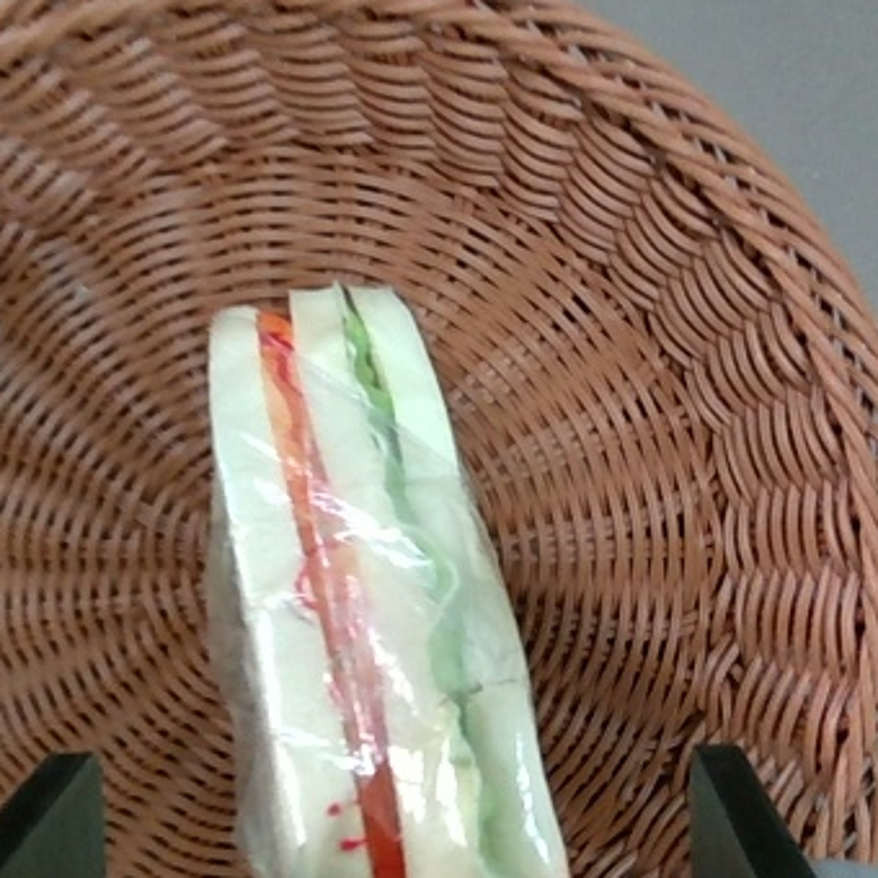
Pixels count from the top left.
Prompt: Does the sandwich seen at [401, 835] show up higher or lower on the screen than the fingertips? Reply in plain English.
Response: The sandwich seen at [401, 835] is lower in the shot.

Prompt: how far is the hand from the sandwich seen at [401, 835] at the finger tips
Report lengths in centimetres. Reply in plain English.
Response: Straight-line range from the fingertips to the sandwich seen at [401, 835]: 2.1 centimetres.

